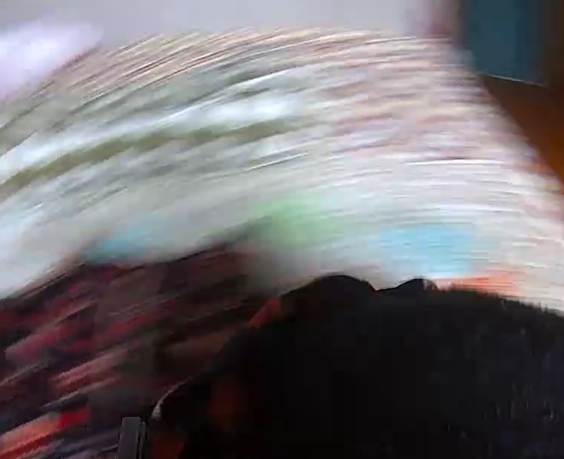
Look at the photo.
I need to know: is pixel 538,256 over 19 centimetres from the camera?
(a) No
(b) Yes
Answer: b
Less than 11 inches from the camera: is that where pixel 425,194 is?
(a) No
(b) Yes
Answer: a
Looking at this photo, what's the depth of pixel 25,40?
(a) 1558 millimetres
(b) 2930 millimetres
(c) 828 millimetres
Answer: c
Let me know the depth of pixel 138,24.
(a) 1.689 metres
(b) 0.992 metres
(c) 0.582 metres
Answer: a
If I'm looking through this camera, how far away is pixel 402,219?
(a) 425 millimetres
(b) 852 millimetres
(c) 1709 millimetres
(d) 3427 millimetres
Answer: a
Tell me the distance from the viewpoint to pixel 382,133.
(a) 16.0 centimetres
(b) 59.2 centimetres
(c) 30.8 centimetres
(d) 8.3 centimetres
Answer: b
